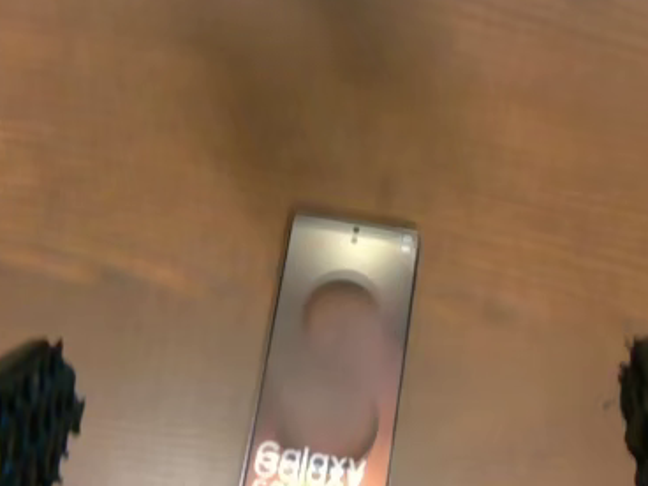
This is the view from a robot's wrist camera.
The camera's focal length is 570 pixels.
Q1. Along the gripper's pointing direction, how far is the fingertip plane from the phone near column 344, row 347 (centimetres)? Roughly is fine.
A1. Something like 17 cm.

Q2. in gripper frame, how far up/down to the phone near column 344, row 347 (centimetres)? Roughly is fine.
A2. It's 16 cm down in the gripper's frame.

